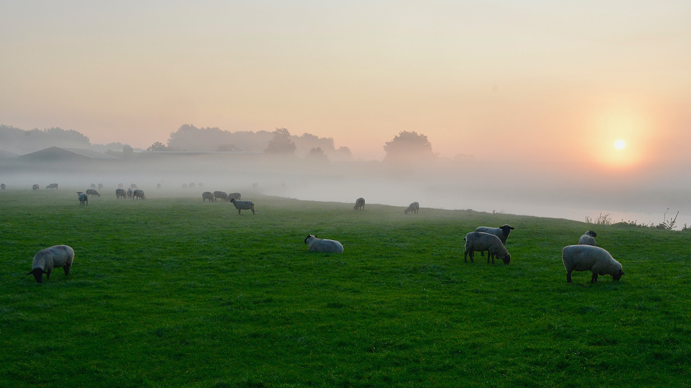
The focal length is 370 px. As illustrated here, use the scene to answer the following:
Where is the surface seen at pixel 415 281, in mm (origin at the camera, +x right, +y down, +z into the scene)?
(2831, 3549, 14945)

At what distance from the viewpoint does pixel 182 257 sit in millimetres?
18359

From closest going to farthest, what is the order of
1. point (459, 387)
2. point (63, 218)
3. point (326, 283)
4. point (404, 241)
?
point (459, 387)
point (326, 283)
point (404, 241)
point (63, 218)

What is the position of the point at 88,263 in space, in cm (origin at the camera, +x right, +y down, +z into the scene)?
(-1154, 314, 1664)

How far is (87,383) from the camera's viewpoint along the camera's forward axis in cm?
816

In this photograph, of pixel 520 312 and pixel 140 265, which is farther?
pixel 140 265

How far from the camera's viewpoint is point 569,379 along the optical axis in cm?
791

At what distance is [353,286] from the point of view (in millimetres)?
14281

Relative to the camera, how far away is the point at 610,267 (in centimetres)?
1345

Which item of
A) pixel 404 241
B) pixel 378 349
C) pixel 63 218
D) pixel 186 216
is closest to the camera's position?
pixel 378 349

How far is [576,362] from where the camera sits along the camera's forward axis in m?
8.48

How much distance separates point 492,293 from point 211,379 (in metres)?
9.54

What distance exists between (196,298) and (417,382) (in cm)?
850

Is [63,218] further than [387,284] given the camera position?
Yes

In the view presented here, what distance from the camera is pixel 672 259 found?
17.4 m

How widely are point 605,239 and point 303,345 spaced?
21.5 metres

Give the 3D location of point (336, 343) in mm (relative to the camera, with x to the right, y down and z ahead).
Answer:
(-248, 3986, 9828)

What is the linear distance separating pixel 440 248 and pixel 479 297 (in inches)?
313

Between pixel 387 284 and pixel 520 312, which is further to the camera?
pixel 387 284

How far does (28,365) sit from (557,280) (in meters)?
16.6

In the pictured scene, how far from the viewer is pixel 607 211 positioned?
7525cm

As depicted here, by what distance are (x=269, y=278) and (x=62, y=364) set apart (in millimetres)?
7495

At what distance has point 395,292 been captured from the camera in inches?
540
